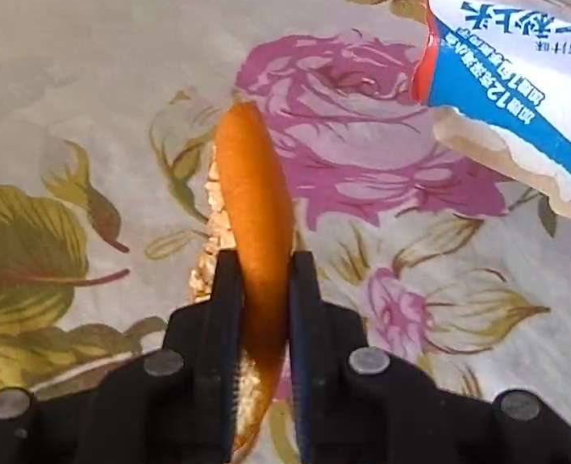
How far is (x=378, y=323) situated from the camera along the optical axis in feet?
0.676

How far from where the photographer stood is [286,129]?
0.795ft

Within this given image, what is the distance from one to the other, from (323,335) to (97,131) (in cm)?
18.0

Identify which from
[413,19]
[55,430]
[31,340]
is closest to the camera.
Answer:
[55,430]

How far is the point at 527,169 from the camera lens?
0.174m

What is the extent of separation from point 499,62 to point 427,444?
0.144m

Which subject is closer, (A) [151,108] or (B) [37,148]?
(B) [37,148]

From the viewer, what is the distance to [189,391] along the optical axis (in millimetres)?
78

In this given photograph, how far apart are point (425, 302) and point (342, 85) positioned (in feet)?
0.404

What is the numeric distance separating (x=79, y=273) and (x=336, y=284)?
108 mm

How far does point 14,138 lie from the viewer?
21.5cm

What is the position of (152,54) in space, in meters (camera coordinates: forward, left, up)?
(0.251, 0.073, 0.095)

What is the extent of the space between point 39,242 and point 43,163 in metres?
0.041

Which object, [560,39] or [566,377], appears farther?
[566,377]

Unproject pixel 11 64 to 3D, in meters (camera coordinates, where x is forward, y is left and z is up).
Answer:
(0.234, 0.153, 0.087)

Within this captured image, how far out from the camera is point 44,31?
247 mm

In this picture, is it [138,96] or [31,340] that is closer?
[31,340]

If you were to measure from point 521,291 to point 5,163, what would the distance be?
253mm

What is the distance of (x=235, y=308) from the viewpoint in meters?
0.095

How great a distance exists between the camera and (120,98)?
23.6 cm

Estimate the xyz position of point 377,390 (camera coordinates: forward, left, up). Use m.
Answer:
(0.075, -0.014, -0.025)

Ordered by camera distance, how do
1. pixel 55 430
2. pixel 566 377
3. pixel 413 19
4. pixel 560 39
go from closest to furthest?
pixel 55 430 < pixel 560 39 < pixel 566 377 < pixel 413 19

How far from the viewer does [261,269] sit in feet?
0.354
